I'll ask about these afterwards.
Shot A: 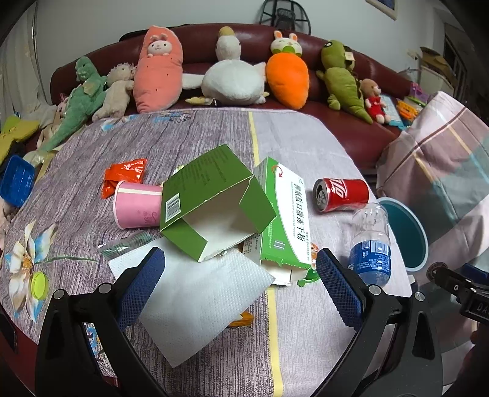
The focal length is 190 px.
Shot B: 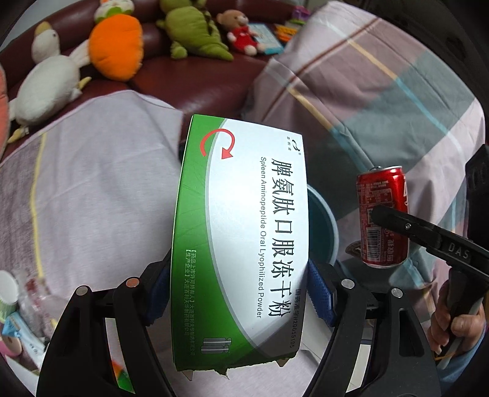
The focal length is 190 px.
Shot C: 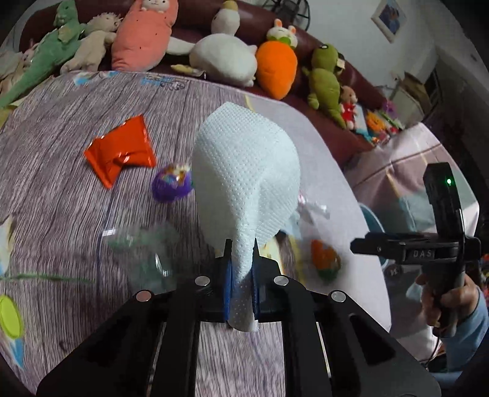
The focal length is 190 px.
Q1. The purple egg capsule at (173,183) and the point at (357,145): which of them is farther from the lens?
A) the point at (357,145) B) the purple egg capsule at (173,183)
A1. A

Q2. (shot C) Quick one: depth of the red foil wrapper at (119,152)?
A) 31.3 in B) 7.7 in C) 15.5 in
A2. B

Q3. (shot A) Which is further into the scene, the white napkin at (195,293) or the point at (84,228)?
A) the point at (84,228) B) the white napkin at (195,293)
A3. A

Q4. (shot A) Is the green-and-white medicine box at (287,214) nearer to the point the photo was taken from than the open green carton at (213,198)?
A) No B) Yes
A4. A

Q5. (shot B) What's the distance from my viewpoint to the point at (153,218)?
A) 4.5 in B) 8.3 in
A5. B

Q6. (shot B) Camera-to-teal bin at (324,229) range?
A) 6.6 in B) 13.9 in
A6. B

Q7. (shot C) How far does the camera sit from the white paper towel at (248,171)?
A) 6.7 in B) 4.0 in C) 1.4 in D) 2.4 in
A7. B

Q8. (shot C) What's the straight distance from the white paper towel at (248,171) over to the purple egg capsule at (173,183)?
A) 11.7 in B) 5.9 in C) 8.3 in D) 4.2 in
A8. B

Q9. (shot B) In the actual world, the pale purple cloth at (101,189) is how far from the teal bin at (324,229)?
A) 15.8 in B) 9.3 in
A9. A

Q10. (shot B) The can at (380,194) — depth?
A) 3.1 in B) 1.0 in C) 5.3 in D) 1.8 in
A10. C

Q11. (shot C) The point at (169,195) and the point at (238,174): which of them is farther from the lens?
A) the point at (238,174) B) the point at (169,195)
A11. B

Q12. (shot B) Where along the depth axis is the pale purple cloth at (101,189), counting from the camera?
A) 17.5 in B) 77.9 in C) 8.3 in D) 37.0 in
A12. C

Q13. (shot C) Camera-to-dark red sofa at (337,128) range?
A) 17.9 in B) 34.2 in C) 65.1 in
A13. B

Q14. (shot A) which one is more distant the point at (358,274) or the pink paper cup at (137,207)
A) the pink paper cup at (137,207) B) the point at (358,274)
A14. A

